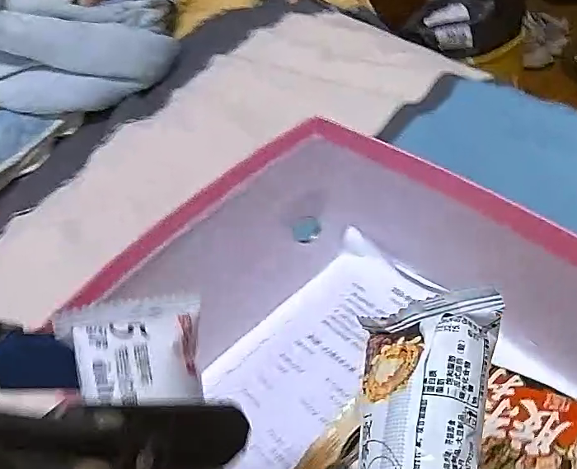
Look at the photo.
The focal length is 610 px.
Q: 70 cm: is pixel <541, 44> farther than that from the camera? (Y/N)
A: Y
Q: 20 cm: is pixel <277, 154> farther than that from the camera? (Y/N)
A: Y
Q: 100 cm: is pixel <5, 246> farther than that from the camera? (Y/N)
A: N
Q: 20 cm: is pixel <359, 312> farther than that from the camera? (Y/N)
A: Y
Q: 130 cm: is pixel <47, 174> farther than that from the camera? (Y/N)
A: N
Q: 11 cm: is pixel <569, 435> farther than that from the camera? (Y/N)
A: Y
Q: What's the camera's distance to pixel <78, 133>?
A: 79.7 cm
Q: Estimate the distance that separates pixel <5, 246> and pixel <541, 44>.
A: 120.7 cm
